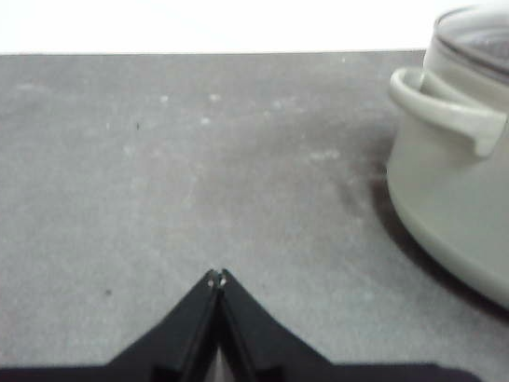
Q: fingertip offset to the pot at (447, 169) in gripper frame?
Right: 0.134 m, up: 0.001 m, forward: 0.123 m.

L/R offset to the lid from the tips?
Right: 0.194 m.

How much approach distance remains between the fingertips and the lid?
0.228 m.

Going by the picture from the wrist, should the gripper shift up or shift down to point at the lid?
Up.

